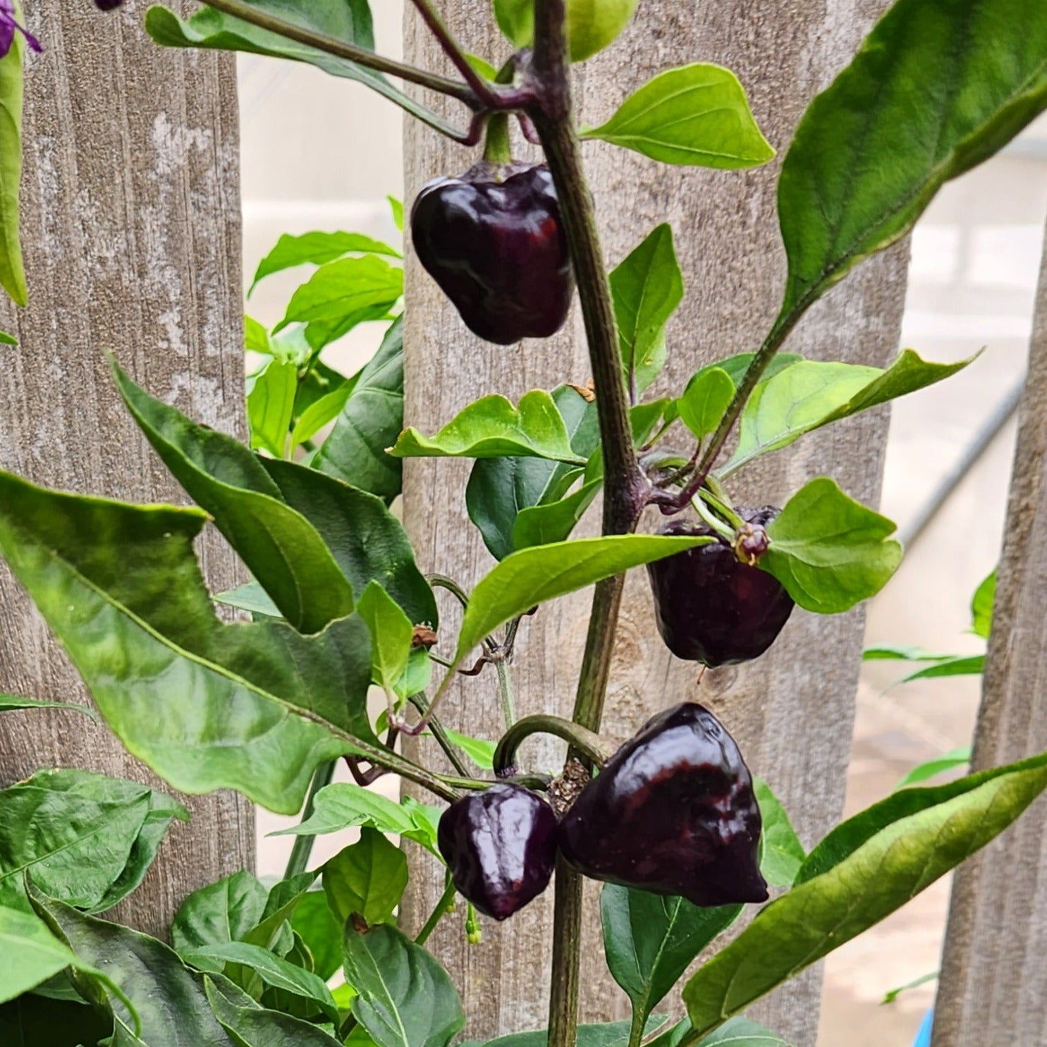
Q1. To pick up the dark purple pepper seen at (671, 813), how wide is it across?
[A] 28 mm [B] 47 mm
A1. B

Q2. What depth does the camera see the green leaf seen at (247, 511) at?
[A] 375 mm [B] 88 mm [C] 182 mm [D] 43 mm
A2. A

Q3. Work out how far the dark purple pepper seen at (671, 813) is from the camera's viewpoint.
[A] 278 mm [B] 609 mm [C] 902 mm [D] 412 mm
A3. D

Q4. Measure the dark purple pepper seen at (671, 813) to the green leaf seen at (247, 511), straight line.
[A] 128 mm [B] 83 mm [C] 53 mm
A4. A

